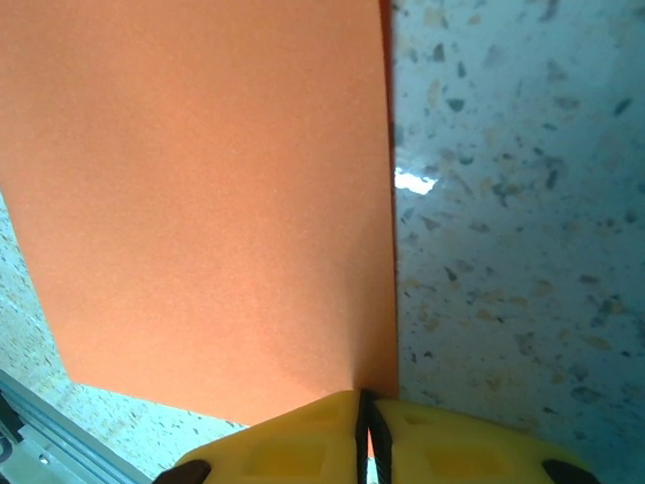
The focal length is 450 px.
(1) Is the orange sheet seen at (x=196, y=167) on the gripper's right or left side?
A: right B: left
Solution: B
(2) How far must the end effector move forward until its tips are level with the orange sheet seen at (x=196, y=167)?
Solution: 0.007m
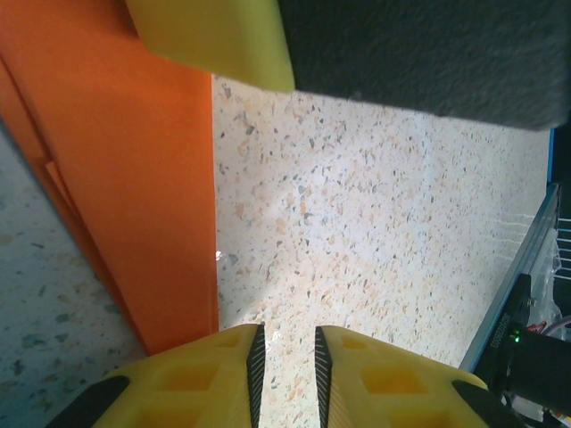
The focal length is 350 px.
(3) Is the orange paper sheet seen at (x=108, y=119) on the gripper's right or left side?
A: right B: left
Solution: B
